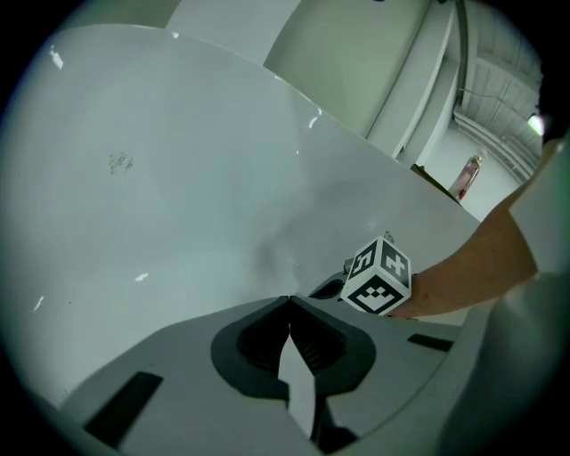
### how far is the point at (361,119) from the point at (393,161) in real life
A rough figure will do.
502mm

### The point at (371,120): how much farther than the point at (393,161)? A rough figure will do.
304mm

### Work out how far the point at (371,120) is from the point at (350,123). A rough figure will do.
229mm

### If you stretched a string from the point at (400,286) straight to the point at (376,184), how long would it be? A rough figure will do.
314mm

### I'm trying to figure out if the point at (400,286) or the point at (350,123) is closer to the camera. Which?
the point at (400,286)

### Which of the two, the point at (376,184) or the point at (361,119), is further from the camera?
the point at (361,119)

